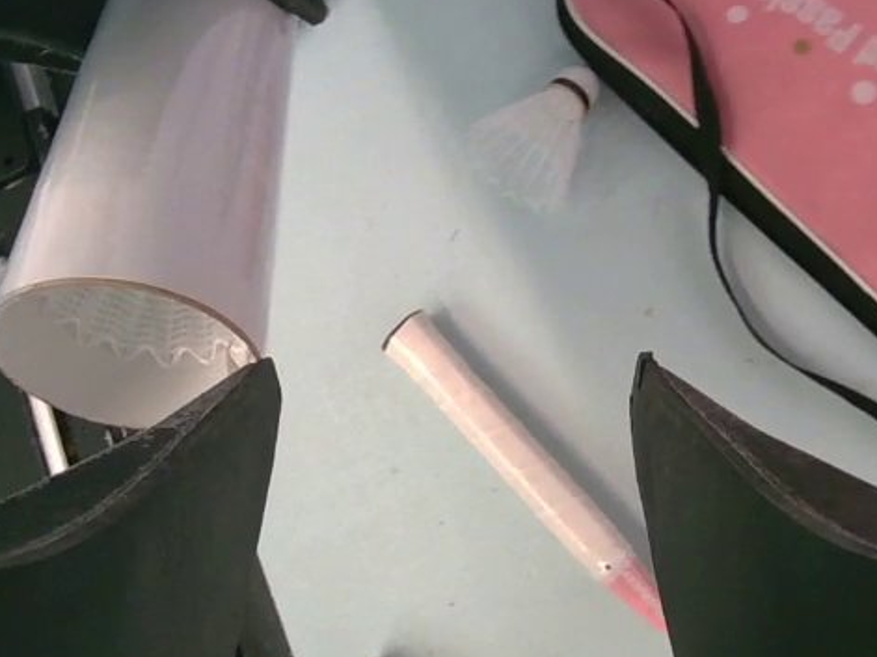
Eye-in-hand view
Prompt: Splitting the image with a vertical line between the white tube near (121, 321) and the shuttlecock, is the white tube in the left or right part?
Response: left

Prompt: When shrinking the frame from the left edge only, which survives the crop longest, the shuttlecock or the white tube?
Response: the shuttlecock

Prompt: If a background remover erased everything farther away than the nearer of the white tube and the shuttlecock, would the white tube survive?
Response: yes

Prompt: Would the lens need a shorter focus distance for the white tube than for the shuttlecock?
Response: yes

